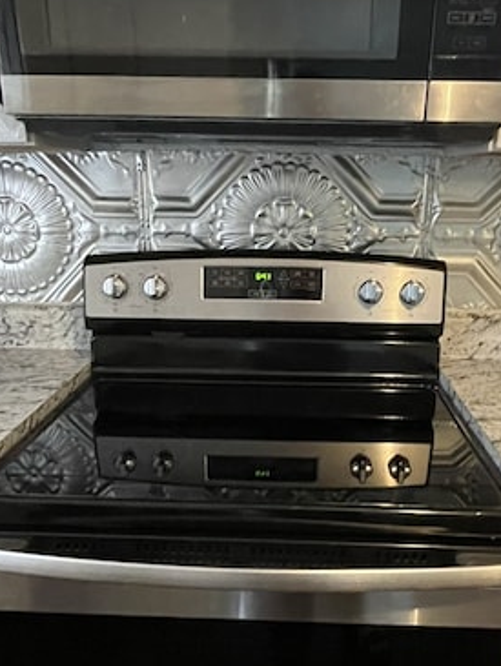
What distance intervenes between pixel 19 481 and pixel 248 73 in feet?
2.38

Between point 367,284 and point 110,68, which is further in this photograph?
point 367,284

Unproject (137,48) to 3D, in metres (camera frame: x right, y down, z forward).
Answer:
(-0.18, -0.45, 1.17)

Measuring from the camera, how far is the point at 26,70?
1196 mm

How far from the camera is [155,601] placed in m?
1.01

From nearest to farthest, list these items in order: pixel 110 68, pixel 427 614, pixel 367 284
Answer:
pixel 427 614, pixel 110 68, pixel 367 284

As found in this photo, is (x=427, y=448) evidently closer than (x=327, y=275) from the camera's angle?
Yes

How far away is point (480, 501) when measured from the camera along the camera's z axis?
39.1 inches

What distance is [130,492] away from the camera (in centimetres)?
104

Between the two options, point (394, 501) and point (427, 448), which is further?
point (427, 448)

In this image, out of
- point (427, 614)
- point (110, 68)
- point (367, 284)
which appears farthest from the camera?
point (367, 284)

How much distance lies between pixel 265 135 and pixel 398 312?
1.43 ft

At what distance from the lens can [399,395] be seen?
1451 millimetres

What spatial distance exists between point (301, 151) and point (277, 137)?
0.22m

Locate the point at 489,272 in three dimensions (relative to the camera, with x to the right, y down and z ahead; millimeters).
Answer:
(538, -132, 1589)

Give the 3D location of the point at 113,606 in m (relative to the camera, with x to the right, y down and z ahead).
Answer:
(-0.20, 0.40, 1.02)

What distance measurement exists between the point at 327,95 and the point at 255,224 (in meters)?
0.49

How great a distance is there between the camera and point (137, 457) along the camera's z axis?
1172 mm

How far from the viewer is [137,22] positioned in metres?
1.17

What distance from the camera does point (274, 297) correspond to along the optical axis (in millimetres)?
1467

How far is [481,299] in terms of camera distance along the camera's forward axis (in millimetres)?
1600

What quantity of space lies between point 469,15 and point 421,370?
0.67m

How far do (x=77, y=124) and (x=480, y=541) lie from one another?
1.00 metres
